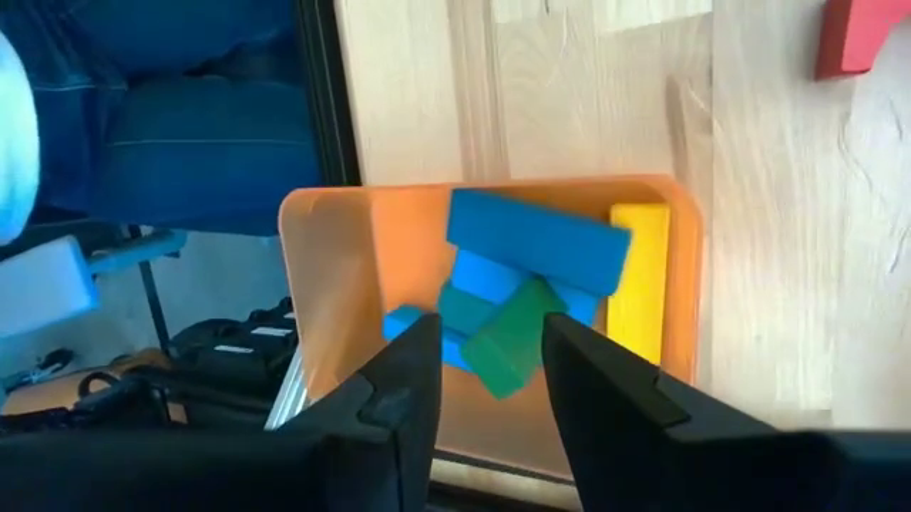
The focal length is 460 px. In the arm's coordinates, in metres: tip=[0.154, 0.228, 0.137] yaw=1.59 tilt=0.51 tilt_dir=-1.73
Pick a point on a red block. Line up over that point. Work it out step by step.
Red block: at (864, 27)
Where the gripper would land: (594, 243)
Error right in the picture ≈ 0.077 m
Error up in the picture ≈ 0.079 m
Picture right, in the arm's axes = (cos(yaw), sin(yaw)) = (cos(1.59), sin(1.59)) = (-0.019, 1.000)
Picture up, in the arm's axes = (-sin(yaw), cos(yaw)) = (-1.000, -0.019)
Move = error right × picture right + error up × picture up = 0.077 × (-0.019, 1.000) + 0.079 × (-1.000, -0.019) = (-0.080, 0.075) m
Goal = tip + move = (0.154, 0.228) + (-0.080, 0.075) = (0.074, 0.303) m
Length of the move = √((-0.080)² + 0.075²) = 0.110 m
Lined up before moving (within 0.02 m)? 0.110 ≥ 0.02, so no
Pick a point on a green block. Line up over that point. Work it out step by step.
Green block: at (501, 353)
Where the gripper would land: (594, 243)
Error right in the picture ≈ -0.020 m
Error up in the picture ≈ -0.032 m
Picture right, in the arm's axes = (cos(yaw), sin(yaw)) = (cos(1.59), sin(1.59)) = (-0.019, 1.000)
Picture up, in the arm's axes = (-sin(yaw), cos(yaw)) = (-1.000, -0.019)
Move = error right × picture right + error up × picture up = -0.020 × (-0.019, 1.000) + (-0.032) × (-1.000, -0.019) = (0.032, -0.019) m
Goal = tip + move = (0.154, 0.228) + (0.032, -0.019) = (0.186, 0.209) m
Length of the move = √(0.032² + (-0.019)²) = 0.037 m
Lined up before moving (within 0.02 m)? 0.037 ≥ 0.02, so no
